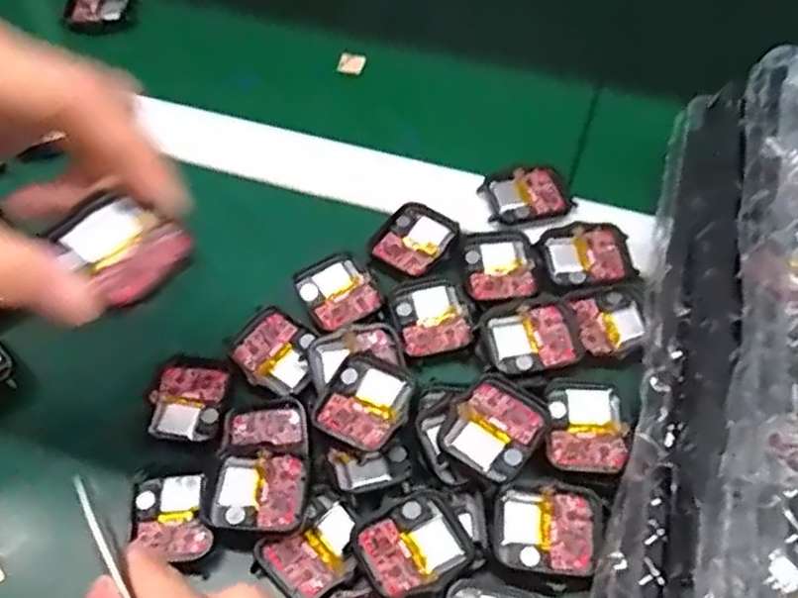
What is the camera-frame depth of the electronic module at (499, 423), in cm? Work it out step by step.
Edges: (525, 390), (466, 470)
True span parallel to the image plane ≈ 4.1 cm
Apparent span = √((525 - 466)² + (470 - 390)²) = 99 px
Focal length ≈ 780 px
Depth = focal length · true span / apparent span = 780 · 4.1 / 99 = 32.3 cm
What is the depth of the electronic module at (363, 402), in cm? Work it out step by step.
Edges: (387, 362), (345, 444)
True span parallel to the image plane ≈ 4.1 cm
Apparent span = √((387 - 345)² + (444 - 362)²) = 92 px
Depth = focal length · true span / apparent span = 780 · 4.1 / 92 = 34.8 cm
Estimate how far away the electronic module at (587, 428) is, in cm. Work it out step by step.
Edges: (587, 383), (587, 473)
True span parallel to the image plane ≈ 3.8 cm
Apparent span = 473 - 383 = 90 px
Depth = focal length · true span / apparent span = 780 · 3.8 / 90 = 32.9 cm
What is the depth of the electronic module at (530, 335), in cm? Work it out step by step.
Edges: (478, 347), (577, 326)
True span parallel to the image plane ≈ 4.6 cm
Apparent span = √((577 - 478)² + (347 - 326)²) = 101 px
Depth = focal length · true span / apparent span = 780 · 4.6 / 101 = 35.5 cm
